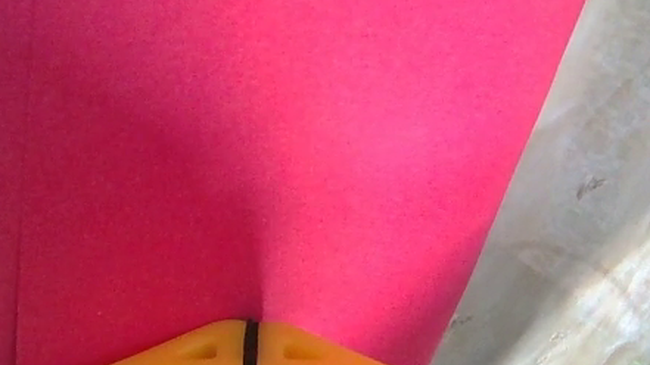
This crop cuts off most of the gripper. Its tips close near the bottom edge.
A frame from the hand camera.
**Q: how far are the fingertips from the sheet at pixel [270, 46]?**
My estimate: 5.1 centimeters.

